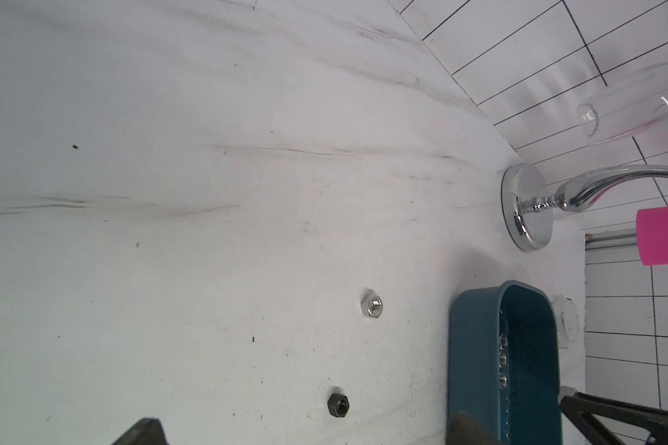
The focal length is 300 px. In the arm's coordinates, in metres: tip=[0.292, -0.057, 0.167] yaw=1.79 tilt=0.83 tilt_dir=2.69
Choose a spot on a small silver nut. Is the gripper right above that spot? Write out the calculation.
Small silver nut: at (372, 303)
Where the gripper would land: (175, 358)
Error right in the image ≈ 0.199 m
Error up in the image ≈ 0.035 m
Image right, in the arm's axes = (cos(yaw), sin(yaw)) = (cos(1.79), sin(1.79)) = (-0.217, 0.976)
Image up, in the arm's axes = (-sin(yaw), cos(yaw)) = (-0.976, -0.217)
Move = error right * image right + error up * image up = 0.199 * (-0.217, 0.976) + 0.035 * (-0.976, -0.217) = (-0.077, 0.187) m
New position = tip + move = (0.292, -0.057) + (-0.077, 0.187) = (0.215, 0.130) m
Distance to move = sqrt((-0.077)^2 + 0.187^2) = 0.202 m
Lined up (within 0.02 m)? 0.202 >= 0.02, so no
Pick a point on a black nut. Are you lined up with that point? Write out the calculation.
Black nut: at (337, 404)
Where the gripper would land: (175, 358)
Error right in the image ≈ 0.145 m
Error up in the image ≈ -0.052 m
Image right, in the arm's axes = (cos(yaw), sin(yaw)) = (cos(1.79), sin(1.79)) = (-0.217, 0.976)
Image up, in the arm's axes = (-sin(yaw), cos(yaw)) = (-0.976, -0.217)
Move = error right * image right + error up * image up = 0.145 * (-0.217, 0.976) + (-0.052) * (-0.976, -0.217) = (0.019, 0.153) m
New position = tip + move = (0.292, -0.057) + (0.019, 0.153) = (0.311, 0.096) m
Distance to move = sqrt(0.019^2 + 0.153^2) = 0.154 m
Lined up (within 0.02 m)? 0.154 >= 0.02, so no
